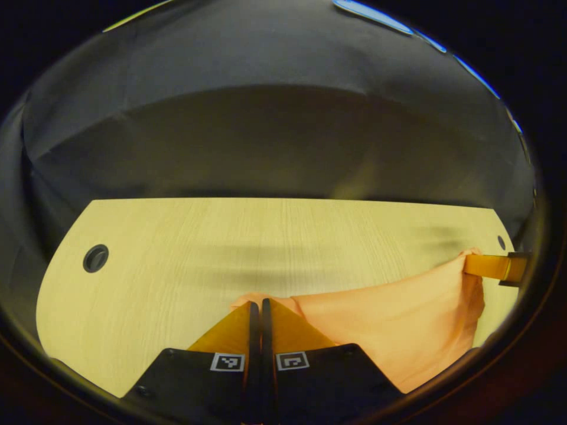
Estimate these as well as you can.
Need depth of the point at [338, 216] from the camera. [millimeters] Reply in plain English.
In camera coordinates, the point at [338, 216] has a depth of 301 mm.
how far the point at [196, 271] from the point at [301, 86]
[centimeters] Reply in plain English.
The vector from the point at [196, 271] to the point at [301, 86] has a length of 29.6 cm.
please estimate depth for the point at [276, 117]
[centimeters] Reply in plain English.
The camera is separated from the point at [276, 117] by 21.6 cm.
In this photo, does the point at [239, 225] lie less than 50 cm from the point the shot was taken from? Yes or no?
yes
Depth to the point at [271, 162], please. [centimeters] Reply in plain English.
The camera is separated from the point at [271, 162] by 26.7 cm.
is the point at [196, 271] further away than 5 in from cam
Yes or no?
yes
